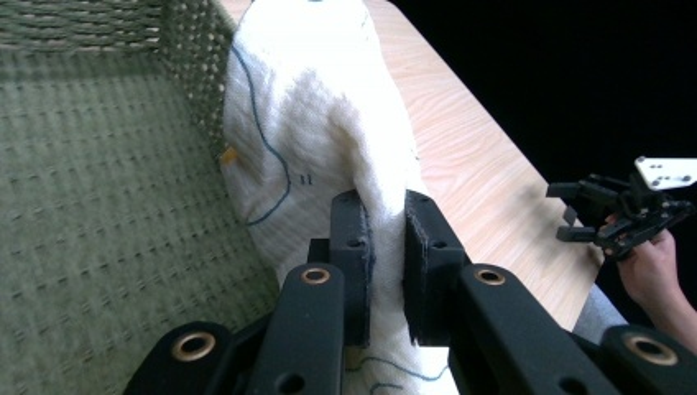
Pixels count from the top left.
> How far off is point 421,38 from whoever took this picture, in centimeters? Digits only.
66.5
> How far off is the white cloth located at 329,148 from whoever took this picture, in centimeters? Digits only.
10.2
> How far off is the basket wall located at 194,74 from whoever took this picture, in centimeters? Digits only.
29.7
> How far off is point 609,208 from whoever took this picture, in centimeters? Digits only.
49.1
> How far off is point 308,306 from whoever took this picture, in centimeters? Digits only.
6.2
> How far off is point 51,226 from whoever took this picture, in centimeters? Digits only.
22.7
